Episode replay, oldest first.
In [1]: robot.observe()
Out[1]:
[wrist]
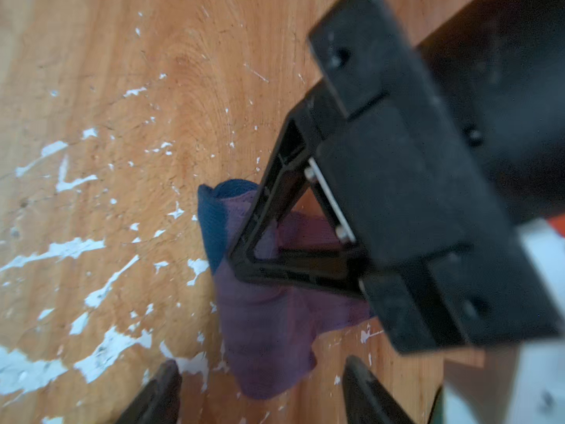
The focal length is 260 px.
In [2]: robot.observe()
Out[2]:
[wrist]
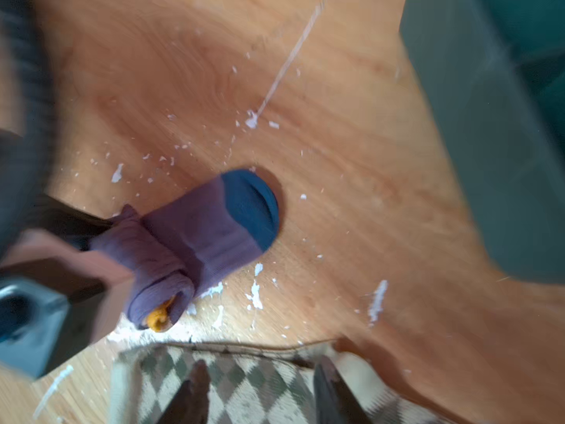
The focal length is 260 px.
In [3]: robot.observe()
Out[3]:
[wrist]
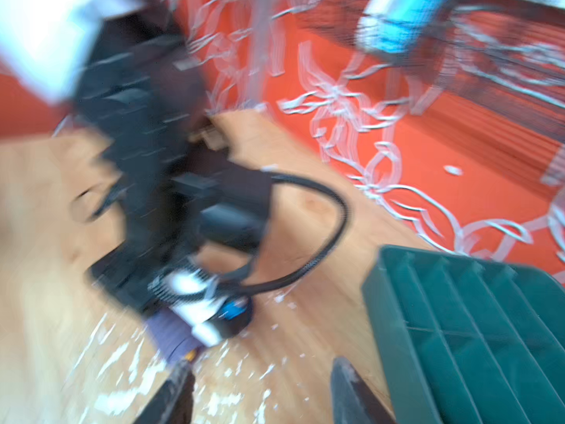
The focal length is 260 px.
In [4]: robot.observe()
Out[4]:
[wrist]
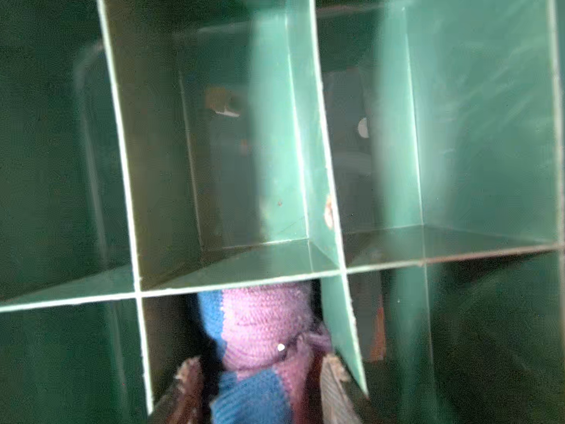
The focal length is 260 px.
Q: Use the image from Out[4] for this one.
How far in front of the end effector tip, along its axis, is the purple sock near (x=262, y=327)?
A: 8 mm
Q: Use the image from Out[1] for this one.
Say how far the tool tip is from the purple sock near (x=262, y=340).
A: 37 mm
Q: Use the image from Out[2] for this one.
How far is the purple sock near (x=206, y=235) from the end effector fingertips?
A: 133 mm
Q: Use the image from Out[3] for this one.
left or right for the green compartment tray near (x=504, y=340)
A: Right
